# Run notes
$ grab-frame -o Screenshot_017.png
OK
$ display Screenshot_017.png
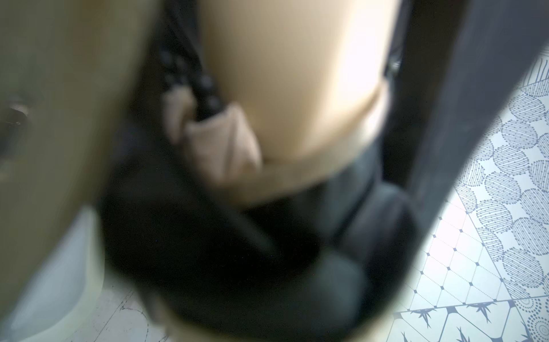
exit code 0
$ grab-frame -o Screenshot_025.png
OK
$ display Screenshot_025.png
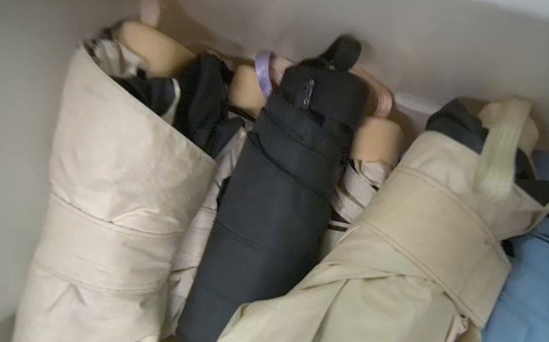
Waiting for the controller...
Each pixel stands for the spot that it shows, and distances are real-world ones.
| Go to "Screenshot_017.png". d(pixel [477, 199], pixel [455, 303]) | 9 in. |
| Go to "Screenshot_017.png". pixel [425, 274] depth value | 18 in. |
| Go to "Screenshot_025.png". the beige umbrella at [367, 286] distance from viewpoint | 5 in. |
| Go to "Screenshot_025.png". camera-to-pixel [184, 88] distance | 7 in. |
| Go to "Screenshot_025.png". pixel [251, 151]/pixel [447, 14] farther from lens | Pixel [251, 151]. |
